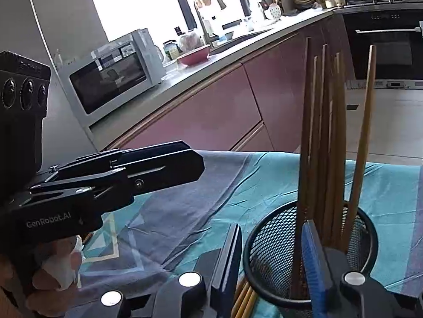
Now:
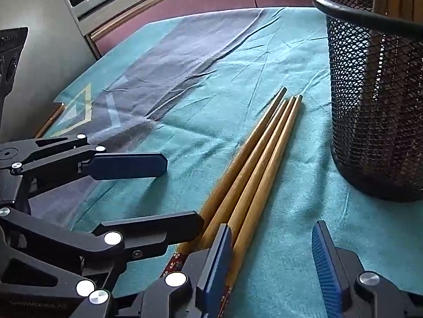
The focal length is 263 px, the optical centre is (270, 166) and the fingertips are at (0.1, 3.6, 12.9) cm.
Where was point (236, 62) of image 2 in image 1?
[225, 220]
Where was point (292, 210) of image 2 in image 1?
out of view
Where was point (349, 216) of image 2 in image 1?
out of view
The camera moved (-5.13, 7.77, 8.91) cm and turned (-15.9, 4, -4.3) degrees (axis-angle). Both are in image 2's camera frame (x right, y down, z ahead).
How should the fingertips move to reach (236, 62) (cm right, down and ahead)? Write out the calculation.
Match in image 1: (225, 220)
Lens distortion: too large to triangulate
Estimated depth ≈ 25.4 cm
Right of the camera ≈ -3.5 cm
Down from the camera ≈ -10.7 cm
From the fingertips = (right, down, depth) - fingertips = (-3.5, -10.7, 25.4) - (0.1, 3.6, 12.9) = (-3.6, -14.3, 12.5) cm
Between the fingers? no
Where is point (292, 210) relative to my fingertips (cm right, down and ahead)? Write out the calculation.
Match in image 1: out of view, so can't triangulate
Estimated depth ≈ 14.0 cm
Right of the camera = (x - centre x) × depth / focal length = (292 - 270) × 14.0 / 263 = 1.2 cm
Down from the camera = (y - centre y) × depth / focal length = (210 - 166) × 14.0 / 263 = 2.3 cm
From the fingertips = (right, down, depth) - fingertips = (1.2, 2.3, 14.0) - (0.1, 3.6, 12.9) = (1.1, -1.3, 1.1) cm
Between the fingers? maybe
